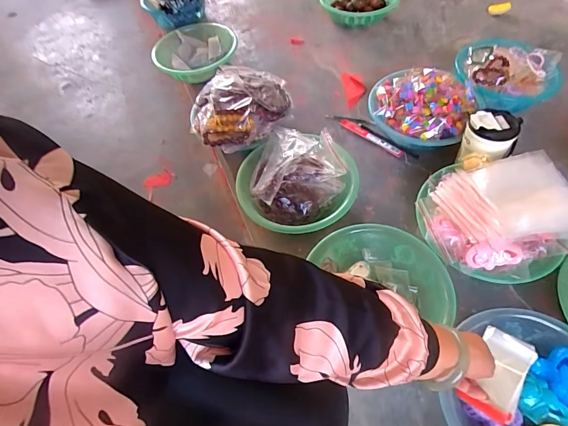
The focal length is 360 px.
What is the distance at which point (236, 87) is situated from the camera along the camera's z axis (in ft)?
2.638

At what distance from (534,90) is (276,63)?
0.653 m

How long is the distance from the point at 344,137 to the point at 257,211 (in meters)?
0.305

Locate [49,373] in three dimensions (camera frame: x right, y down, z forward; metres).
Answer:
(-0.134, 0.091, 0.203)

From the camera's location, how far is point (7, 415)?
18.1cm

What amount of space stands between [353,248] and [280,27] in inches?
32.72

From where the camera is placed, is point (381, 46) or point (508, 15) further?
point (508, 15)

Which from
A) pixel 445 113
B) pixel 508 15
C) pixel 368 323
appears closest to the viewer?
pixel 368 323

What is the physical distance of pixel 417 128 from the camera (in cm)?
74.3

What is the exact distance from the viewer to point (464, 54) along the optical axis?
871 mm

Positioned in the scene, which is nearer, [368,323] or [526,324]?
[368,323]

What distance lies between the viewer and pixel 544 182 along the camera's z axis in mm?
587

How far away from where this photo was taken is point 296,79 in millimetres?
1007

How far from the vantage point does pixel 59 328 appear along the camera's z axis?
0.595 ft

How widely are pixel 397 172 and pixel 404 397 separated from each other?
1.490ft

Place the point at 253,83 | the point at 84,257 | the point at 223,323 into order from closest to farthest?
the point at 84,257, the point at 223,323, the point at 253,83

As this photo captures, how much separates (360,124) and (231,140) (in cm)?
32.3

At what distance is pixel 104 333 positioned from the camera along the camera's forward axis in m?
0.199

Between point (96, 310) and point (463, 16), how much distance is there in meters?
1.322

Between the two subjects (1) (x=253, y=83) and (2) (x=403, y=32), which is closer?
(1) (x=253, y=83)

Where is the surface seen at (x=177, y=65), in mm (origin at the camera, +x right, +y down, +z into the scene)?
(-312, -433, 1050)

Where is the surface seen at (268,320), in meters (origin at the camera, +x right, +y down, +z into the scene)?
(-0.012, 0.082, 0.271)

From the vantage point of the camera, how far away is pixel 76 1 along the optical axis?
2.101m
